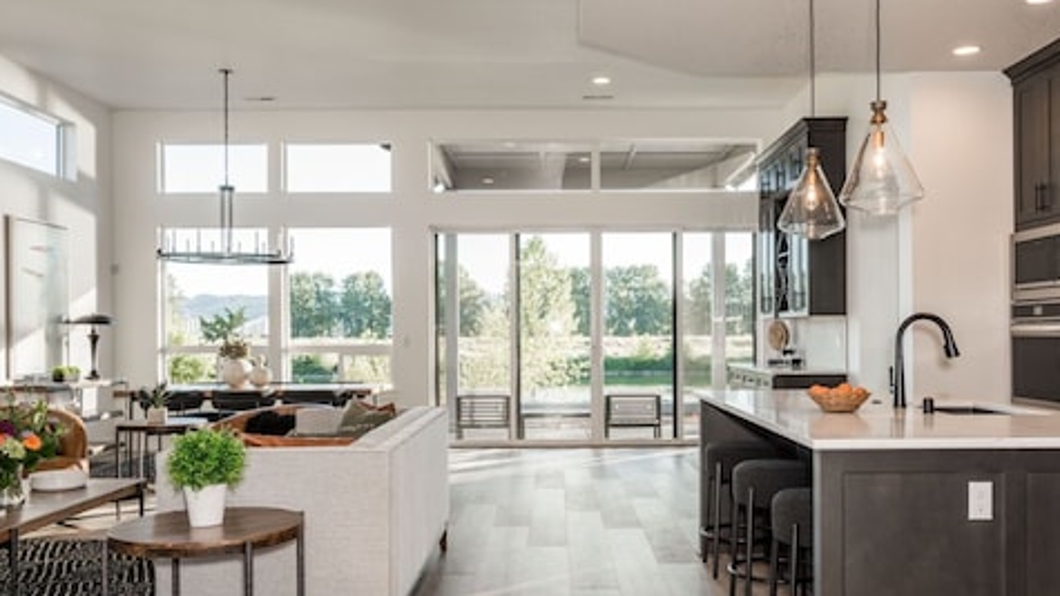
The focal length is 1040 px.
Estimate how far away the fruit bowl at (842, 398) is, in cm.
392.8
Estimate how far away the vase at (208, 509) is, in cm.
306.2
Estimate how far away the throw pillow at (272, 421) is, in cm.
540.0
